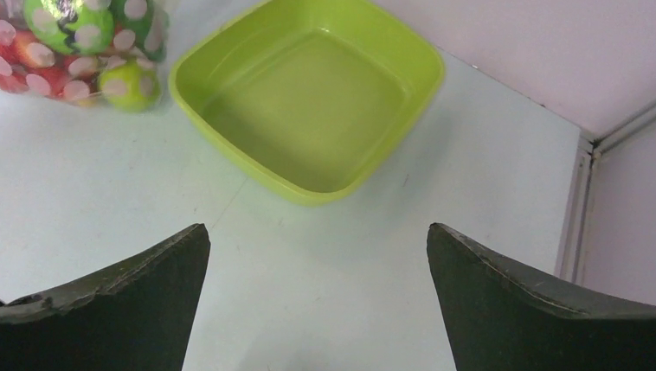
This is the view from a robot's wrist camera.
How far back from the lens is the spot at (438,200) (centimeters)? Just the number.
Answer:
54
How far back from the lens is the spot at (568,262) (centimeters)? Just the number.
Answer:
55
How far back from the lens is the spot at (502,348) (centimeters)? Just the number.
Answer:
9
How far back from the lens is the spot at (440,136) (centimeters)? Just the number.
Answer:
60
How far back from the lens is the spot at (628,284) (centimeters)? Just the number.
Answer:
50
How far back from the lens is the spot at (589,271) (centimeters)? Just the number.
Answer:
57
